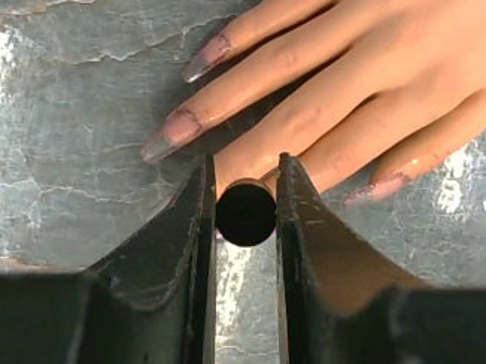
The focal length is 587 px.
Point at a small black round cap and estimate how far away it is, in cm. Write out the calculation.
Location: (246, 214)
Edge pixels: (245, 182), (245, 246)
Apparent span = 246 - 182 = 64 px
Real span ≈ 1.7 cm
Distance from the camera = focal length · real span / apparent span = 587 · 1.7 / 64 = 15.6 cm
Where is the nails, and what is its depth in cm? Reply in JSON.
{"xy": [172, 136], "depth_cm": 19.9}
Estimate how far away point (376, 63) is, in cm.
19.7
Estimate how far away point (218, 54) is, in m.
0.204
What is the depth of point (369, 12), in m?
0.198
